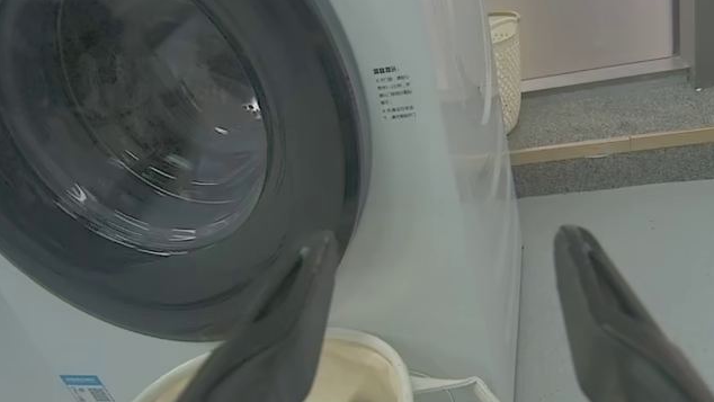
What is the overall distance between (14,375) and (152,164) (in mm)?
771

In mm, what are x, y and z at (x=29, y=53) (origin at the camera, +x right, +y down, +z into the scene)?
(-331, -151, 608)

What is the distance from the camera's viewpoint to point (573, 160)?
3.729ft

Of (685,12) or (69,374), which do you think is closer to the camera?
(69,374)

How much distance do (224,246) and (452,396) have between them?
288 mm

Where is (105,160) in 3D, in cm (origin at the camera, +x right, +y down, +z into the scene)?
(-27.3, -4.6, 65.5)

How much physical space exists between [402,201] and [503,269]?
0.274 m

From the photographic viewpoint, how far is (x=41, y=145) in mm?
652

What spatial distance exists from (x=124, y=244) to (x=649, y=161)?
973 mm

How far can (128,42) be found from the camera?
0.568 m

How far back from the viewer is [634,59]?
130.1 centimetres

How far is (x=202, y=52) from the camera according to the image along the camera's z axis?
21.15 inches

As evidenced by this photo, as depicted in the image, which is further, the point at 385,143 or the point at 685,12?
the point at 685,12

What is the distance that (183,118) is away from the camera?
603 millimetres

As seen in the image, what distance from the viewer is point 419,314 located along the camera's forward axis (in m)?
0.600

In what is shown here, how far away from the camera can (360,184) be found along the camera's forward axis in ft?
1.629

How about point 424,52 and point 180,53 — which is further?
point 180,53

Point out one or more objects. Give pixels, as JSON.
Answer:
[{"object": "woven bin", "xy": [505, 67]}]
